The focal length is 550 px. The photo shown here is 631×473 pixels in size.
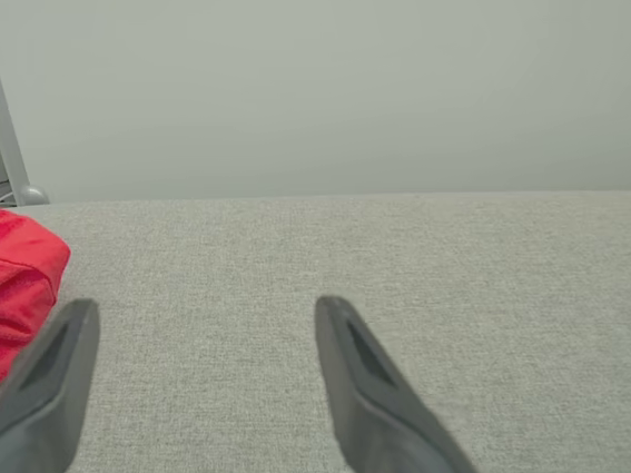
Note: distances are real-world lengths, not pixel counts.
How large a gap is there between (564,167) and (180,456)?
583 mm

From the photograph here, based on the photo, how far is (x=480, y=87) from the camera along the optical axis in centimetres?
62.6

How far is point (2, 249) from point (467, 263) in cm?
27.6

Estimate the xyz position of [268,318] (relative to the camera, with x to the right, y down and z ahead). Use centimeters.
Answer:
(-2.6, 4.7, 30.9)

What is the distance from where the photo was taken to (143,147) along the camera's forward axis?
2.105 feet

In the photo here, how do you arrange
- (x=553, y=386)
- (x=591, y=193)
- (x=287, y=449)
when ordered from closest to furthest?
(x=287, y=449), (x=553, y=386), (x=591, y=193)

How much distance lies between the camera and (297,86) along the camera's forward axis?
613 mm

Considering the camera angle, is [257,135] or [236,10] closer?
[236,10]

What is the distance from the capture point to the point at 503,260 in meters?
0.374

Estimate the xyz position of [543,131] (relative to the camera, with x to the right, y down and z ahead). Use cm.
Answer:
(23.7, -11.0, 65.7)

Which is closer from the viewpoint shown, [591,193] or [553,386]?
[553,386]

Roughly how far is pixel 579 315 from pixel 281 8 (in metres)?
0.403

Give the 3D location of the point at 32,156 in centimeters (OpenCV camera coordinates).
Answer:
(-35.4, -10.6, 64.0)

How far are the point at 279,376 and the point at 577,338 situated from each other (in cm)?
15.7

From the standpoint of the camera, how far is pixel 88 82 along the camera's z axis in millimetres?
595

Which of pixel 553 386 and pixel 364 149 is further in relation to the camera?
pixel 364 149

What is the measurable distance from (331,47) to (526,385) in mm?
417

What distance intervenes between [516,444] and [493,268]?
0.133m

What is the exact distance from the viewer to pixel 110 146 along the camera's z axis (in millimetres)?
637

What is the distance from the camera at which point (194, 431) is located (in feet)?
0.793

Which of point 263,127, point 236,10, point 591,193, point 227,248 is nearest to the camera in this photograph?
point 227,248

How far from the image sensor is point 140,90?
60.3cm

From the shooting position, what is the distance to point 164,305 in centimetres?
31.3
